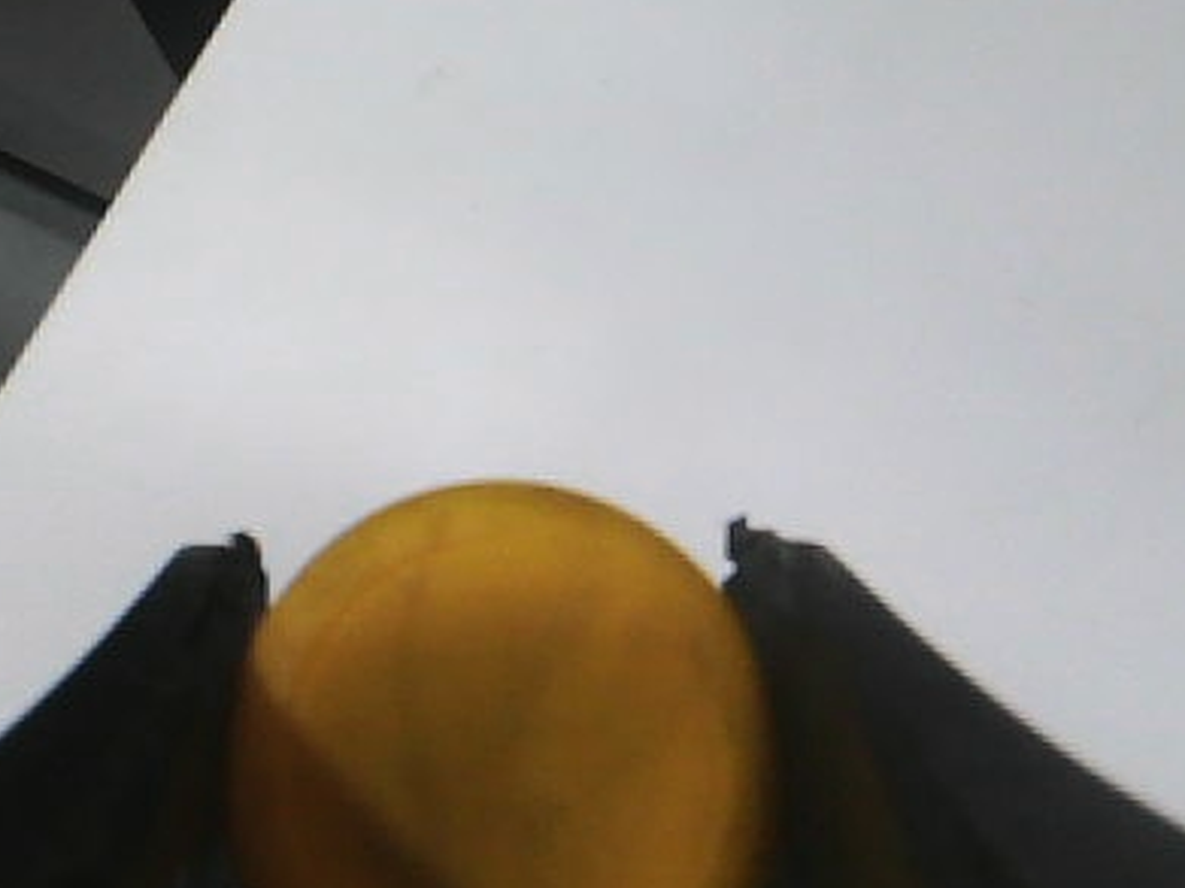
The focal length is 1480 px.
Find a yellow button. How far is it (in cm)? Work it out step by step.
Location: (501, 822)
Edges: (231, 778), (768, 778)
Size in pixels = 768 - 231 = 537 px
True size ~ 3.6 cm
Depth = focal length * true size / size in pixels = 1480 * 3.6 / 537 = 9.9 cm
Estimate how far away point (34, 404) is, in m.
0.202
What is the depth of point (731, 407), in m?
0.195
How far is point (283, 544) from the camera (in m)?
0.194
